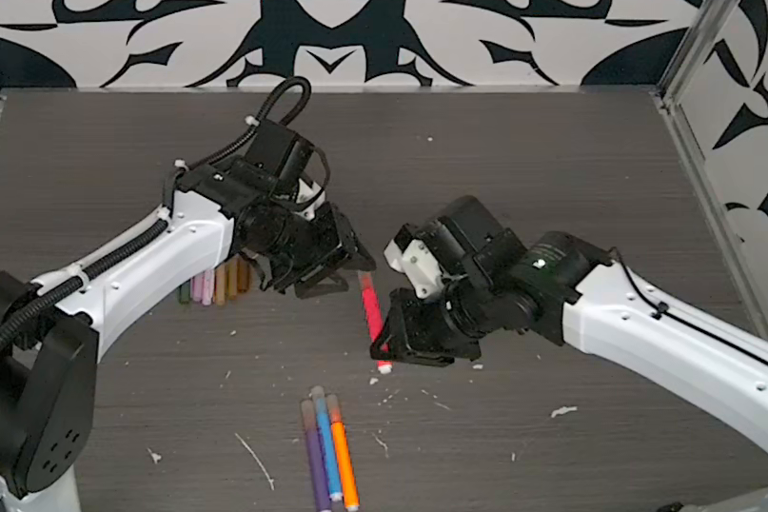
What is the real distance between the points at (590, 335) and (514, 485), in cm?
38.2
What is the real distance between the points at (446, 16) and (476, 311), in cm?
63.8
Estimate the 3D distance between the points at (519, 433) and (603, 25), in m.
0.681
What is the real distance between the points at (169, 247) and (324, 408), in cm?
40.0
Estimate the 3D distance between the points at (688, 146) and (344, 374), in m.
0.740
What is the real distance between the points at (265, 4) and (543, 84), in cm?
51.5
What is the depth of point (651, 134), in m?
1.208
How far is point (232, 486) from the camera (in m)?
0.834
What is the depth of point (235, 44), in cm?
121.2
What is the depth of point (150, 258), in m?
0.559
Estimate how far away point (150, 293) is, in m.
0.558
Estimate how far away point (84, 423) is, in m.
0.517
